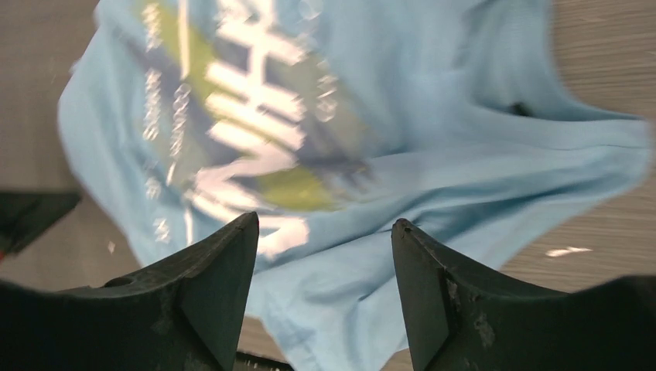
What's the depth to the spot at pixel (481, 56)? Approx. 256 millimetres
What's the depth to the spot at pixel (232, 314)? Approx. 113 millimetres
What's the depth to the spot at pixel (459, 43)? Approx. 259 millimetres
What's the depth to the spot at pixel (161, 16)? Approx. 351 millimetres
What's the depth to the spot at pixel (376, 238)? Approx. 300 millimetres
